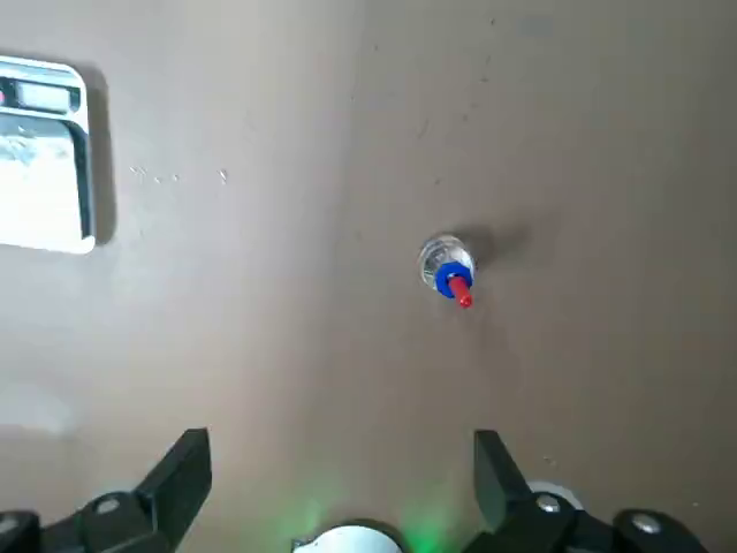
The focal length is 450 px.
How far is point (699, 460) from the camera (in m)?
0.609
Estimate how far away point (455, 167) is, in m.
0.503
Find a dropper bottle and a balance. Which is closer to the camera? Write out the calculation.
Dropper bottle: pixel (446, 271), depth ≈ 43.1 cm
Balance: pixel (45, 166), depth ≈ 48.7 cm
Depths: 43.1 < 48.7
Answer: dropper bottle
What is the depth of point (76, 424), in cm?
63.0
